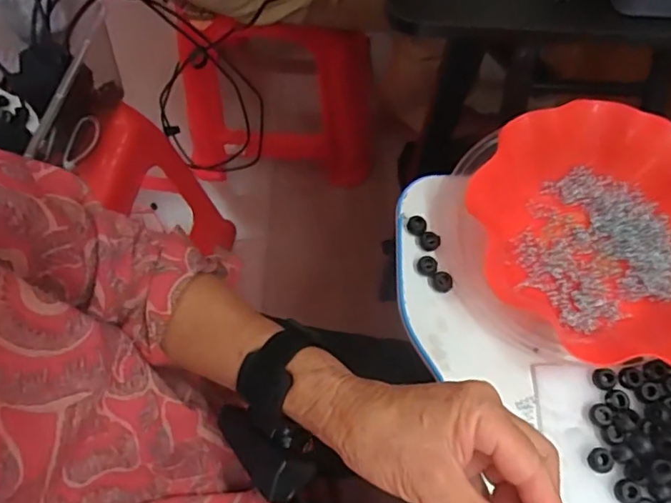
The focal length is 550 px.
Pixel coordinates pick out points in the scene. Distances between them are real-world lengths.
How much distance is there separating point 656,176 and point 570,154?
7.6 centimetres

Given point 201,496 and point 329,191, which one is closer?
point 201,496

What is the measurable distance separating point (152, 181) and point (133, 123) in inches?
8.85

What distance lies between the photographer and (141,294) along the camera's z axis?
36.7 centimetres

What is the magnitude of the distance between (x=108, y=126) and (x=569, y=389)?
693mm

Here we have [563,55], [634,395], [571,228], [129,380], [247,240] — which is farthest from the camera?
[247,240]

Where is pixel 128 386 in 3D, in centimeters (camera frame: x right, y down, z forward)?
(-13.5, 8.8, 36.3)

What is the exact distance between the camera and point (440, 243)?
0.49 m

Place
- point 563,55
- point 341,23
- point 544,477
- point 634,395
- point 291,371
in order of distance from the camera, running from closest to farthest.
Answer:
point 544,477
point 291,371
point 634,395
point 563,55
point 341,23

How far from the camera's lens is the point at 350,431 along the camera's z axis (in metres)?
0.28

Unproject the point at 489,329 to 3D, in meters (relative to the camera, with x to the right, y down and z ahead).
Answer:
(0.130, 0.066, 0.460)

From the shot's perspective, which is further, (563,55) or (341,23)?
(341,23)

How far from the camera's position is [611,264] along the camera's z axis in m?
0.48

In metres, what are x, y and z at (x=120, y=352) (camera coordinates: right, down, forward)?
(-0.140, 0.066, 0.360)

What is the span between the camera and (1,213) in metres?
0.28

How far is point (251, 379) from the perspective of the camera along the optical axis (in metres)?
0.33

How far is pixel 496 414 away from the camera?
0.28m

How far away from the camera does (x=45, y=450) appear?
0.888ft

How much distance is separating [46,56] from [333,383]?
633mm

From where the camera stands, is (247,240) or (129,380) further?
(247,240)

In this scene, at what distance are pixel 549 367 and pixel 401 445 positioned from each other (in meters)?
0.22

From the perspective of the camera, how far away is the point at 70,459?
1.070ft

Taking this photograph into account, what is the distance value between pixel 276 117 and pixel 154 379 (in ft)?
3.43
